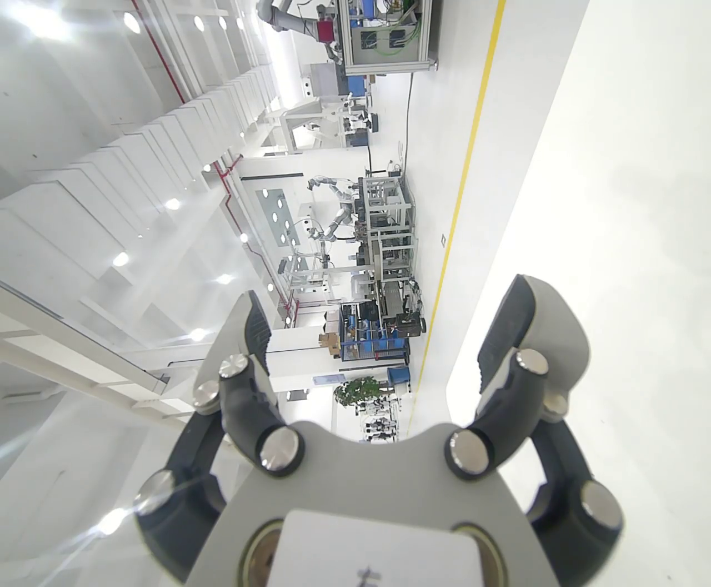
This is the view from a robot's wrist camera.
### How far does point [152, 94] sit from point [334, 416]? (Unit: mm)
7459 mm

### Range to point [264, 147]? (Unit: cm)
621.4 cm

